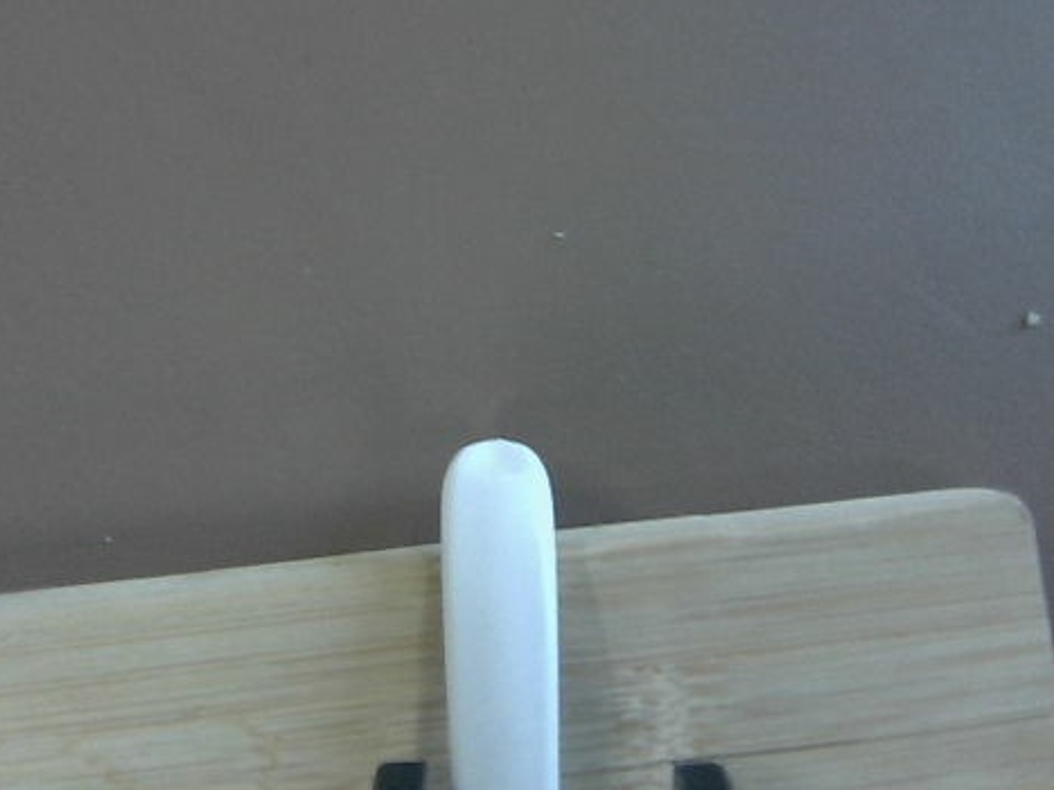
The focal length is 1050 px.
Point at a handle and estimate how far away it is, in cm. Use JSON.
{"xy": [499, 610], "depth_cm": 15.1}
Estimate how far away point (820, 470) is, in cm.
18.2
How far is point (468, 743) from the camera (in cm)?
14.8
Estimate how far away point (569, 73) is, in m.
0.19
